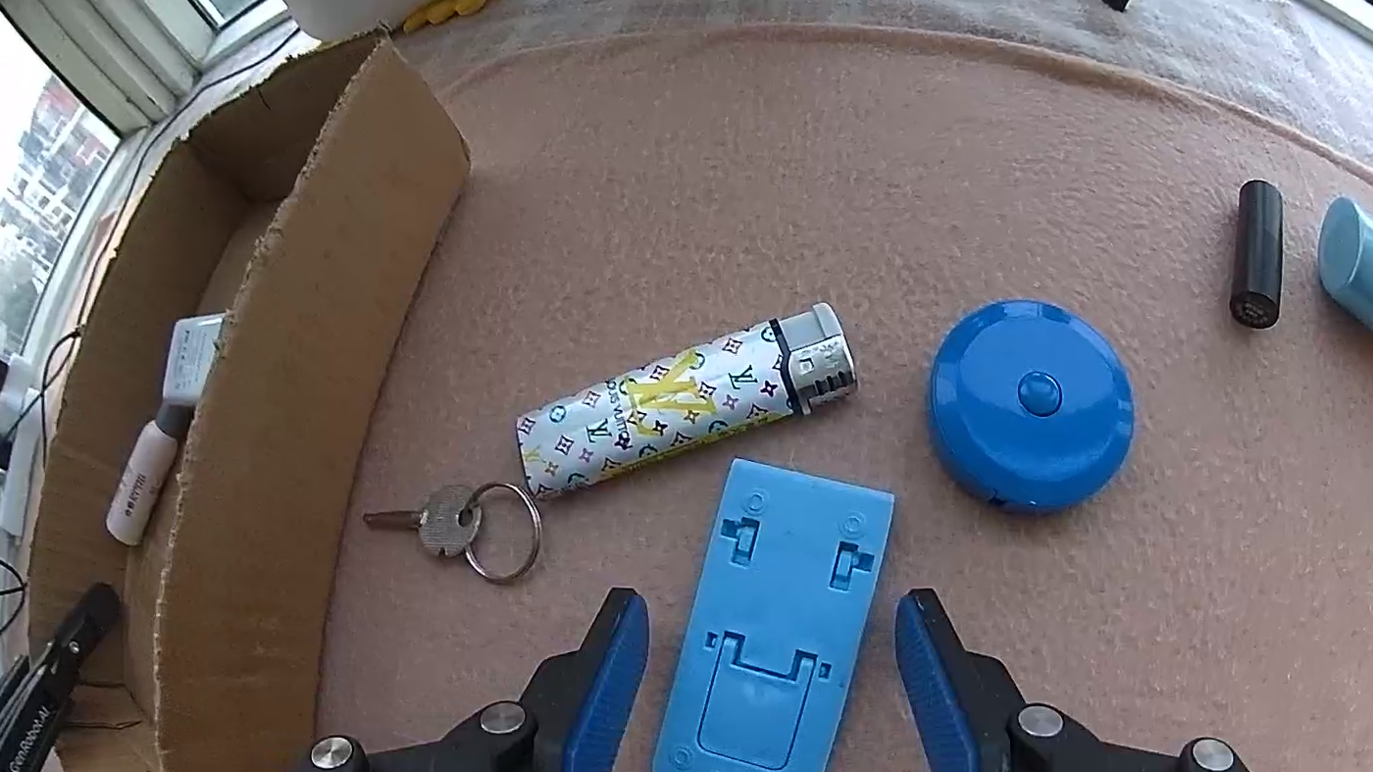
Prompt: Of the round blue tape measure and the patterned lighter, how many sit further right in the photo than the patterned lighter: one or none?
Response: one

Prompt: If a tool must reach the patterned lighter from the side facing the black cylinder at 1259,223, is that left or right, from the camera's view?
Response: right

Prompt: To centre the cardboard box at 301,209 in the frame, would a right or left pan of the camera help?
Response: left

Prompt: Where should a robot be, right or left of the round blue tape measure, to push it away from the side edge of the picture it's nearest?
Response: right

